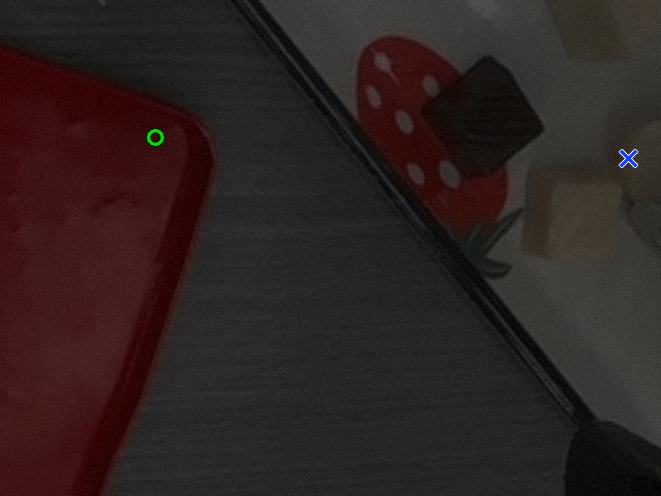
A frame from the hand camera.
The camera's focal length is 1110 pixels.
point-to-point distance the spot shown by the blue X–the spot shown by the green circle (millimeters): 147
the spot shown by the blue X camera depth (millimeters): 351
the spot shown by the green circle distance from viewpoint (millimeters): 312
